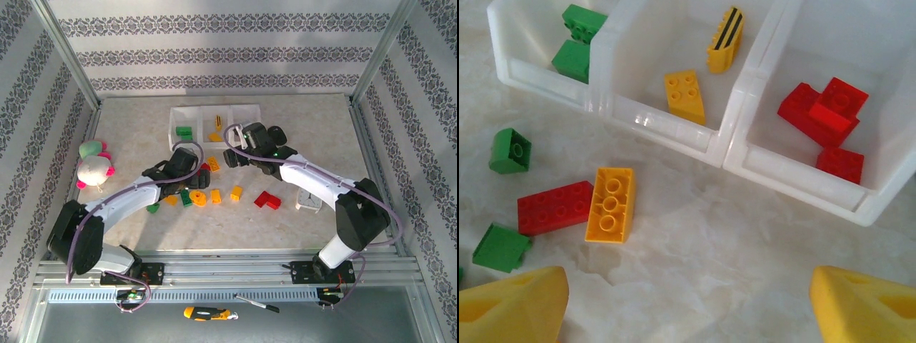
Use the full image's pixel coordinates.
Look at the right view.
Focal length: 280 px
Prompt: How far does the hand have to reach forward to get level with the tray at x=734, y=154 in inches?
Response: 5.4

Prompt: Sideways move to line up with the tray at x=734, y=154, please. Answer in inches. Positive means right.
Response: 1.4

